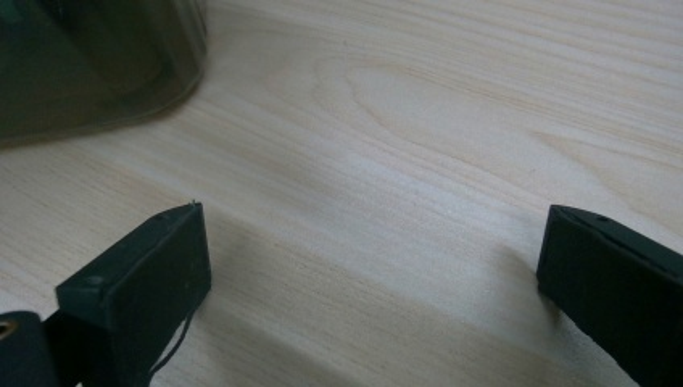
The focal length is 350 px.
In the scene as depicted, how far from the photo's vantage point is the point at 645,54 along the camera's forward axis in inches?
5.44

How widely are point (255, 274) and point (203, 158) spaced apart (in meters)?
0.045

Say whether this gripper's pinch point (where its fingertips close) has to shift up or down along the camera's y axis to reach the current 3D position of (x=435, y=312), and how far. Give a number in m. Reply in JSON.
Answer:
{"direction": "down", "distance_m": 0.023}

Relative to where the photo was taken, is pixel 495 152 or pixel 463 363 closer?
pixel 463 363

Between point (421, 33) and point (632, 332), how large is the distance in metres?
0.124

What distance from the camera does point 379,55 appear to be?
0.138 m

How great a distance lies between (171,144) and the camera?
119 mm

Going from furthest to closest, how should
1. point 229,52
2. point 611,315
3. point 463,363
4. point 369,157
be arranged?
point 229,52, point 369,157, point 463,363, point 611,315

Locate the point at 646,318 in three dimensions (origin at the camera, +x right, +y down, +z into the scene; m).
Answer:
(0.053, 0.021, 0.060)

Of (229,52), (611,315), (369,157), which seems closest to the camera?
(611,315)

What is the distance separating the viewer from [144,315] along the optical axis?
2.38 inches

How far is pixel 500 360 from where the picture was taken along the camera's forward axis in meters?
0.088

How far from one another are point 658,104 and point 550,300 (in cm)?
9.1

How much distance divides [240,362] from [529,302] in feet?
0.256

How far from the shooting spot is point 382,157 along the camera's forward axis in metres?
0.116

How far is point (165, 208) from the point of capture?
0.355 feet

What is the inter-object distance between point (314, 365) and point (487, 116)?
9.9 cm

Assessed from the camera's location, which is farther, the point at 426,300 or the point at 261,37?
the point at 261,37

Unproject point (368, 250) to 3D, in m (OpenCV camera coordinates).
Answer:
(0.008, 0.016, 0.101)

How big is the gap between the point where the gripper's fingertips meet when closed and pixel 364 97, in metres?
0.046

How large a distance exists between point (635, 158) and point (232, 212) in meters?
0.133

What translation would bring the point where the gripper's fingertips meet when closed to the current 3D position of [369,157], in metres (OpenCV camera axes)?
(0.001, -0.021, 0.004)

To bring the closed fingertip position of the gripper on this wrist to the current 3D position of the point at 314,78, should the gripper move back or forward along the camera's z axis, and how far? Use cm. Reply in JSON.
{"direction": "forward", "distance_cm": 2.0}

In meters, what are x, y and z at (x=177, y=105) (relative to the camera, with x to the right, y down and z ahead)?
(-0.059, -0.032, 0.127)

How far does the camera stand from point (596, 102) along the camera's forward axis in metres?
0.127

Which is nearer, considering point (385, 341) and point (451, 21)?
point (385, 341)

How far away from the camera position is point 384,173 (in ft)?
0.372
